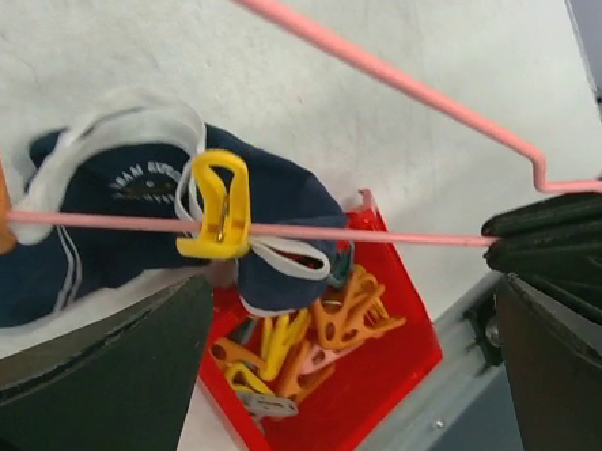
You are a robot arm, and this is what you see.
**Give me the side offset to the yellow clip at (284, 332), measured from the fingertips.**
5.5 cm left

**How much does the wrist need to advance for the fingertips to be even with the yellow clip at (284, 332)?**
approximately 8.6 cm

